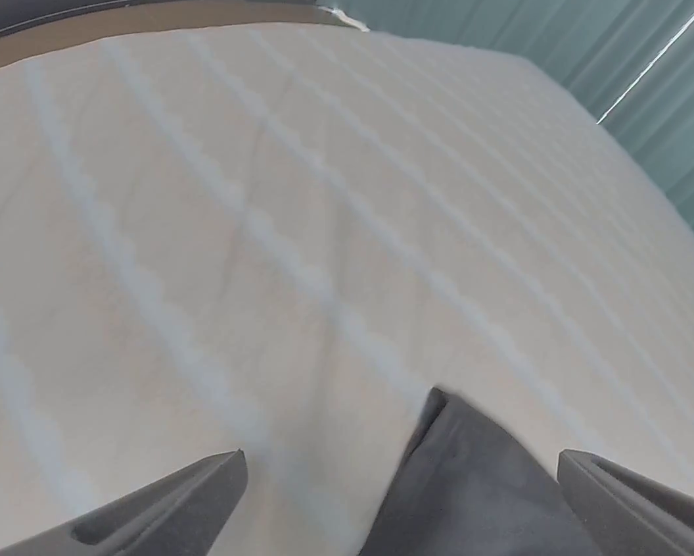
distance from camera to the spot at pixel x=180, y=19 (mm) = 1234
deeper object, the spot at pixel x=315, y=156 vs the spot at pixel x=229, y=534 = spot at pixel x=315, y=156
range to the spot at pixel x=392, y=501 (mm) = 142
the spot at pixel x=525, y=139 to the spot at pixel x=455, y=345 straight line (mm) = 409
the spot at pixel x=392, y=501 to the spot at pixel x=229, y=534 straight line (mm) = 75
